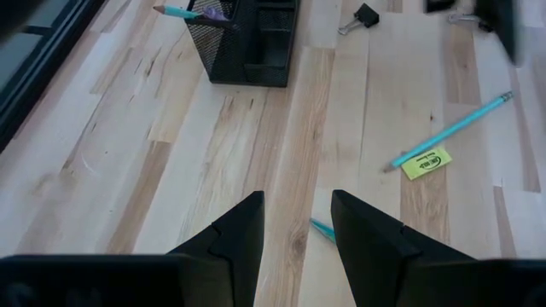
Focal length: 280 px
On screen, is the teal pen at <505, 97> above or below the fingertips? Above
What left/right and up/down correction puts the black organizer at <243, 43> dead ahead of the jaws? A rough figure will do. Left: 5cm, up: 7cm
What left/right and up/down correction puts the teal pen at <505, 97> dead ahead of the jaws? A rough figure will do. Right: 26cm, up: 1cm
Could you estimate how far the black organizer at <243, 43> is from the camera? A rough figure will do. 33cm
